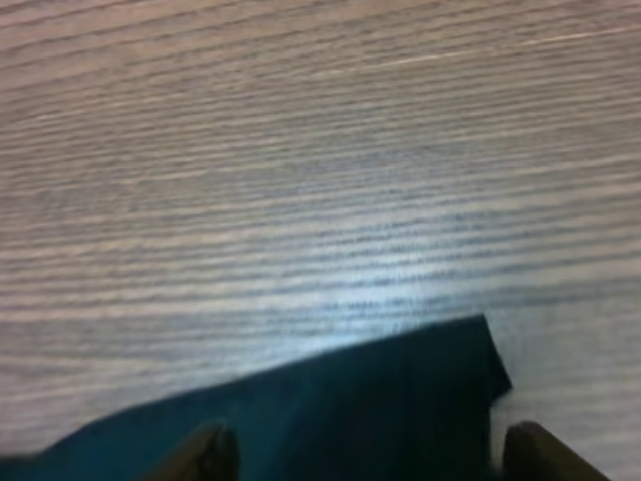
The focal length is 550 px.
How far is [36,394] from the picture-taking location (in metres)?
0.179

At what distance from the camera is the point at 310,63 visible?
0.641 feet

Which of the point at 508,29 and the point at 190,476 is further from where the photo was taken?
the point at 508,29

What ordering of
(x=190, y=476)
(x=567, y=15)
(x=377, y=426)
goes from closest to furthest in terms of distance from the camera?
1. (x=190, y=476)
2. (x=377, y=426)
3. (x=567, y=15)

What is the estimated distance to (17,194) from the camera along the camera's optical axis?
19.9 cm

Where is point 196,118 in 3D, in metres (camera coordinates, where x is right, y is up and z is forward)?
(-0.043, 0.043, 0.196)

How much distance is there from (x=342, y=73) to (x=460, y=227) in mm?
69

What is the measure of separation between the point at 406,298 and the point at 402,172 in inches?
1.66

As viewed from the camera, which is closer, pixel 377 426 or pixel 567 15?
pixel 377 426

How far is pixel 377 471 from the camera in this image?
0.158 meters

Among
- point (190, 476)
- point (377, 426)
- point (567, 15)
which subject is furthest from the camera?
point (567, 15)

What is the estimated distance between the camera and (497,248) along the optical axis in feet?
0.552

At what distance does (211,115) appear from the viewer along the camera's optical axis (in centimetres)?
19.6

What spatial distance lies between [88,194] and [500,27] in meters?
0.155

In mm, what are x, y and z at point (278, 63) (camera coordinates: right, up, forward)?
(-14, 63, 197)

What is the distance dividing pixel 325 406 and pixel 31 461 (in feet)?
0.301

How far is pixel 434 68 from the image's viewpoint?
18.8cm

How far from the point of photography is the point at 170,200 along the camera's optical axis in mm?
190

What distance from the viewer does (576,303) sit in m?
0.160

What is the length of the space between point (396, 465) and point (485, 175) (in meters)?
0.094

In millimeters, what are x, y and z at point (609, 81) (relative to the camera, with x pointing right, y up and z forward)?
(98, 54, 177)

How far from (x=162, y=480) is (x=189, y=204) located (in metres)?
0.127
